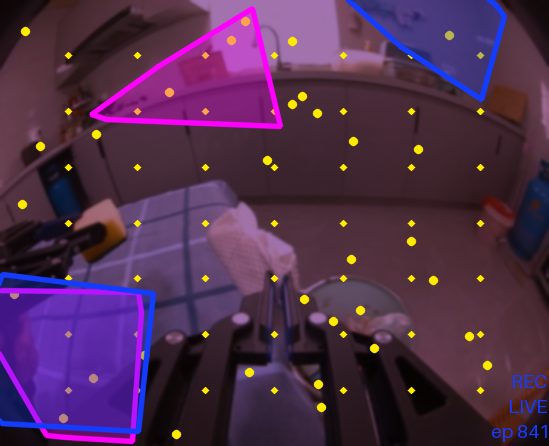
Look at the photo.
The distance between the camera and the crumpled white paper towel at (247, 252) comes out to 13 centimetres.
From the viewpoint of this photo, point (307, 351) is 7 centimetres away.
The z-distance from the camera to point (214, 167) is 117 centimetres.
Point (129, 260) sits 29 centimetres from the camera.
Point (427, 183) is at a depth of 105 centimetres.
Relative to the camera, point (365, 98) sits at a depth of 84 centimetres.
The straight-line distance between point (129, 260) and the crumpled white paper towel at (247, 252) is 27 centimetres.
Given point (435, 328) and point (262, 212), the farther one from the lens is point (262, 212).
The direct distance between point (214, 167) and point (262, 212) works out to 39 centimetres.
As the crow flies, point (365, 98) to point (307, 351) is 111 centimetres.
